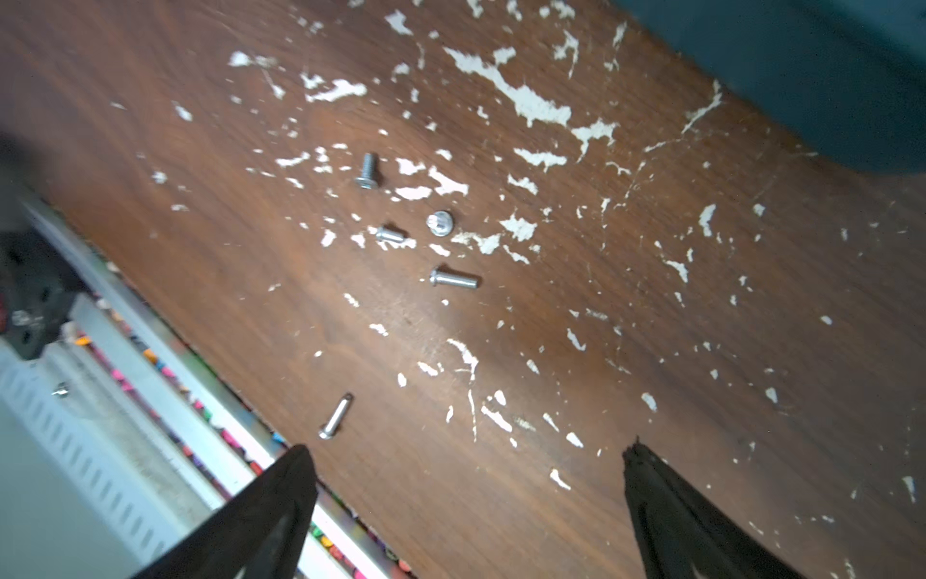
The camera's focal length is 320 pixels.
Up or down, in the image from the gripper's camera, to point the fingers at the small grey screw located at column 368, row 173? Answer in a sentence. Go up to aim at the small grey screw located at column 368, row 173.
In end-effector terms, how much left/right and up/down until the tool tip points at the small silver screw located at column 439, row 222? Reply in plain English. Needs 14 mm left and 41 mm up to point at the small silver screw located at column 439, row 222.
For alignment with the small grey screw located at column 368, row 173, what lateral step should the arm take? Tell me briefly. About 51 mm left, I think.
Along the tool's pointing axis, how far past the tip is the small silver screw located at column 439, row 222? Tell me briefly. 93 mm from the fingertips.
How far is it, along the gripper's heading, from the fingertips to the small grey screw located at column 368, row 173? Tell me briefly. The small grey screw located at column 368, row 173: 107 mm.
